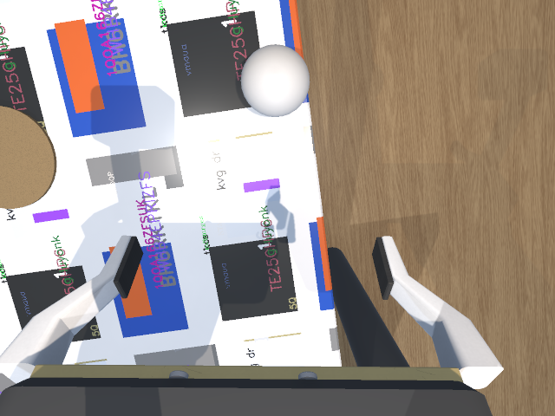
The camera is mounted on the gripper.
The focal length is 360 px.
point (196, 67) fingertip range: 24.9 cm
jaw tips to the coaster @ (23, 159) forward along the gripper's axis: 18.6 cm
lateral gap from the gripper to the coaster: 23.8 cm left
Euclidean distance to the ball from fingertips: 17.8 cm
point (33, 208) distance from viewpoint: 35.9 cm
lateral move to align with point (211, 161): 5.9 cm left
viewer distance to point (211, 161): 35.1 cm
